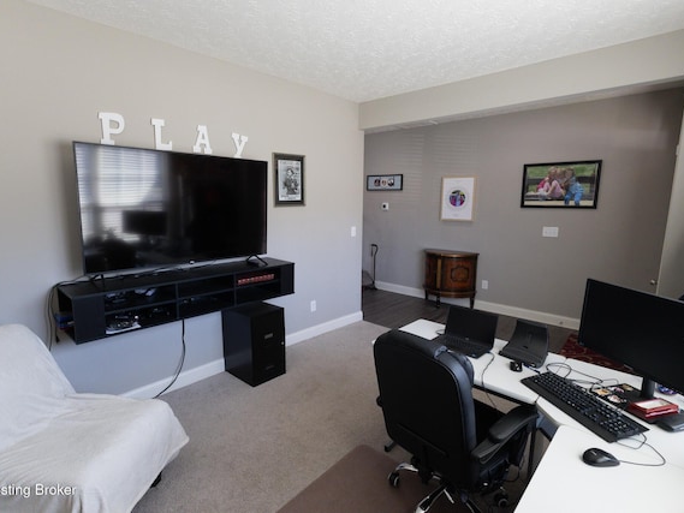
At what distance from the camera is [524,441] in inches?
64.1

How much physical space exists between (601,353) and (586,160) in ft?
10.3

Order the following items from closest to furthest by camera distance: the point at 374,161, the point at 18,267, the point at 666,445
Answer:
the point at 666,445 < the point at 18,267 < the point at 374,161

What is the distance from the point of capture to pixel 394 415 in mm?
1644

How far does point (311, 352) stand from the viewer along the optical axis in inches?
144

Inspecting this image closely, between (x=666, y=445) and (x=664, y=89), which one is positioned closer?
(x=666, y=445)

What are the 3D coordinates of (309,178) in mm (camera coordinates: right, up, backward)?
(-343, 811, -3760)

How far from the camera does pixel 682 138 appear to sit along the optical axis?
2.58 meters

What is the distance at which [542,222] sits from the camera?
446cm

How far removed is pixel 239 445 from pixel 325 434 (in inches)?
21.8

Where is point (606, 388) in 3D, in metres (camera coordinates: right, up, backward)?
(1.18, -0.59, -1.69)

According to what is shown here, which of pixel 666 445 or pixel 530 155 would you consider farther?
pixel 530 155

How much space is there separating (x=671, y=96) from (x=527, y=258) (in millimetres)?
2040

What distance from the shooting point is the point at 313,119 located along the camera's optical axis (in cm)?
371

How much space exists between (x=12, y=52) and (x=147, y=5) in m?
0.80

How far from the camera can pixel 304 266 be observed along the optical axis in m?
3.83

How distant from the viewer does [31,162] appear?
2.09 m

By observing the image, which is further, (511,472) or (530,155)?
(530,155)

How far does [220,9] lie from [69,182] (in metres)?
1.43

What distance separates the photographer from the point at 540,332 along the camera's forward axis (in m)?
2.02

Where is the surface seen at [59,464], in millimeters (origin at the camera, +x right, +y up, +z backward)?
(-1169, -860, -1447)

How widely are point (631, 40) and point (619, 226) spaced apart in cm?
202

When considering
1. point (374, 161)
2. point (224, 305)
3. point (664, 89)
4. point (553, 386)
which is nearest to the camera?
point (553, 386)
